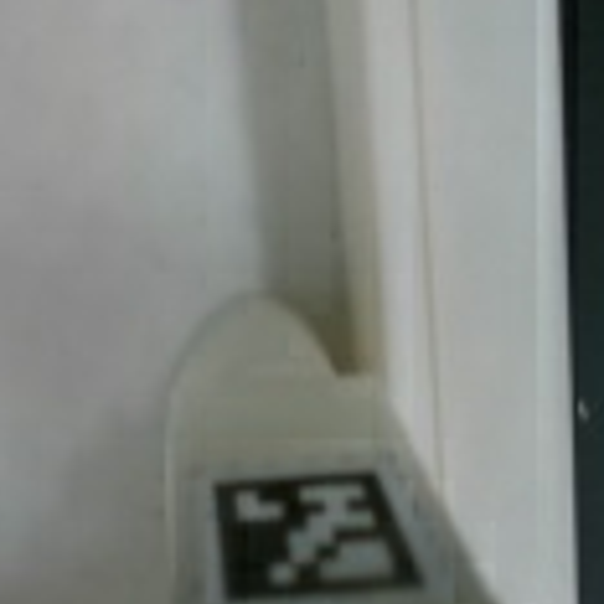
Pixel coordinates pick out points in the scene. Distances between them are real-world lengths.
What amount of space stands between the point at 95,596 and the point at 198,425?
4.9cm

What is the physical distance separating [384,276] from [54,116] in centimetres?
5.8

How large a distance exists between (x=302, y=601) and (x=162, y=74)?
0.072 metres

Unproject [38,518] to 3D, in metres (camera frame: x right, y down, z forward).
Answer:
(-0.048, 0.022, 0.143)

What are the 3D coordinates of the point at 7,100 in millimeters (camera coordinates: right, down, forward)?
(-49, -19, 134)

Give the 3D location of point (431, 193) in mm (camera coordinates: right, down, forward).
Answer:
(19, -9, 123)

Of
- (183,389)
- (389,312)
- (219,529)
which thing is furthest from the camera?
(183,389)

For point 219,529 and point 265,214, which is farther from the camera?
point 265,214

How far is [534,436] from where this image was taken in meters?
0.131

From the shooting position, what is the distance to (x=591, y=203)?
0.160 metres

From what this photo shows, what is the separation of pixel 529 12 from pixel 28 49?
7.9cm

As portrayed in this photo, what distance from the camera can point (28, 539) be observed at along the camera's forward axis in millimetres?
143

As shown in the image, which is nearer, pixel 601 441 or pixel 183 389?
pixel 183 389

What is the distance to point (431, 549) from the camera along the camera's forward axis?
0.293 feet

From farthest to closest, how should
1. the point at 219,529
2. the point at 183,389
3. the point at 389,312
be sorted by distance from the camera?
the point at 183,389 → the point at 389,312 → the point at 219,529

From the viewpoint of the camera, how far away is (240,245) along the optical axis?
145 millimetres

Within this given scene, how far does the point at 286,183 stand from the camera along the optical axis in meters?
0.146

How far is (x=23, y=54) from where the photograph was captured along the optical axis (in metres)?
0.134

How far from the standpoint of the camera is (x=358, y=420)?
111mm

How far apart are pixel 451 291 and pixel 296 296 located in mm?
32

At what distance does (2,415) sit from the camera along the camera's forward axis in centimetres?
14.0

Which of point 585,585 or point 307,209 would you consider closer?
point 307,209

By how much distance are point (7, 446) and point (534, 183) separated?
0.091m
